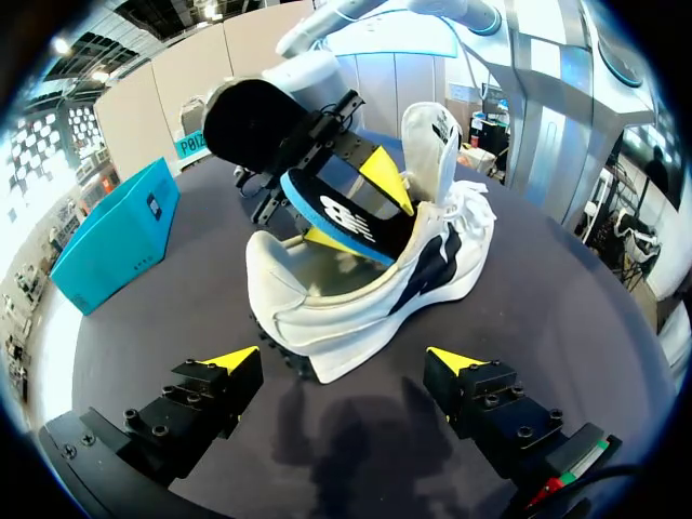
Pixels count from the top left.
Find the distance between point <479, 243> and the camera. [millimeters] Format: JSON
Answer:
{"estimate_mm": 192}
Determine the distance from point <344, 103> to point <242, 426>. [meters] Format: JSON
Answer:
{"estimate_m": 0.282}
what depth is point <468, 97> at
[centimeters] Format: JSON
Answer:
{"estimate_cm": 190.5}
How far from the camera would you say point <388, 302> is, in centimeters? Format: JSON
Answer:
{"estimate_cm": 15.0}
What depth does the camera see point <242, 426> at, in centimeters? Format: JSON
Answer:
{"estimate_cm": 14.7}
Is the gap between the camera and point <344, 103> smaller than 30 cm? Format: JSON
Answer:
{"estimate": true}
